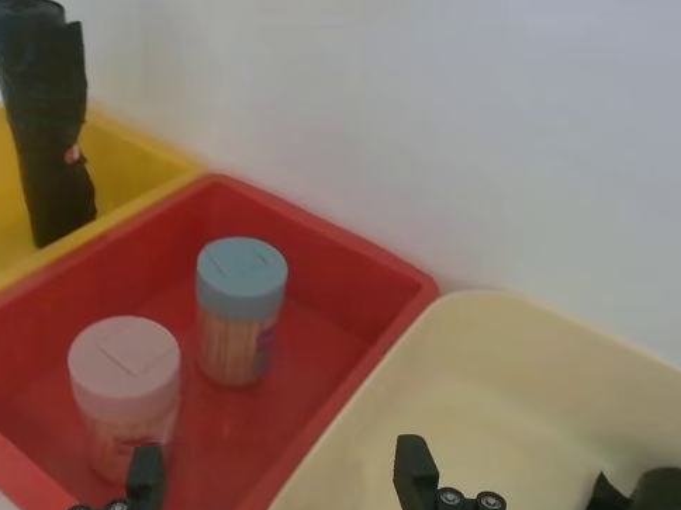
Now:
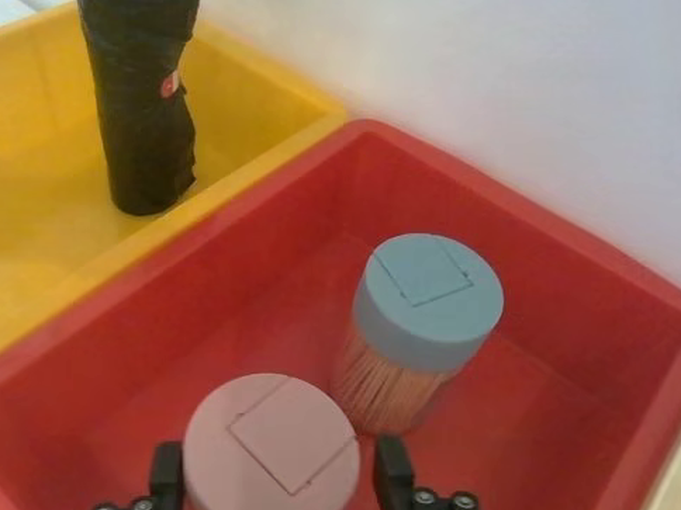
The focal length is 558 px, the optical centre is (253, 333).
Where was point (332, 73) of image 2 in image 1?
[192, 145]
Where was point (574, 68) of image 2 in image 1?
[331, 132]
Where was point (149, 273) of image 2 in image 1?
[55, 270]
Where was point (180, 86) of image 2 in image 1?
[81, 156]
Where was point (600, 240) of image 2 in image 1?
[369, 242]
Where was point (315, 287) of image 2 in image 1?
[189, 295]
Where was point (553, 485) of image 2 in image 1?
hidden
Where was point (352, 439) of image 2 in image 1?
[179, 347]
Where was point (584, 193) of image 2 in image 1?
[357, 212]
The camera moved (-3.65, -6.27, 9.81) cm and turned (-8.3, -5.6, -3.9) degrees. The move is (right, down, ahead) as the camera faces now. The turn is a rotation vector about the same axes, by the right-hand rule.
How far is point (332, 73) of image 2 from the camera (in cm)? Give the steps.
Match in image 1: (192, 145)
Lens distortion: small
With the camera's turn undone = (192, 145) rotated by (8.3, 5.6, 3.9) degrees = (261, 49)
Disparity in x = 261 − 332 = -71 px
Pixels from centre = 261 − 253 = 8 px
Depth = (focal length × move right − pixels from centre × move ahead) ÷ disparity = (558 × (-3.65) − 8 × 9.81) ÷ (-71) = (-2036.7 − 78.48) ÷ (-71) = -2115.18 ÷ (-71) = 29.8 cm
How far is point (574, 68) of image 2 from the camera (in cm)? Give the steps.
Match in image 1: (331, 132)
Lens distortion: small
With the camera's turn undone = (331, 132) rotated by (8.3, 5.6, 3.9) degrees = (413, 38)
Disparity in x = 413 − 574 = -161 px
Pixels from centre = 413 − 253 = 160 px
Depth = (focal length × move right − pixels from centre × move ahead) ÷ disparity = (558 × (-3.65) − 160 × 9.81) ÷ (-161) = (-2036.7 − 1569.6) ÷ (-161) = -3606.3 ÷ (-161) = 22.4 cm
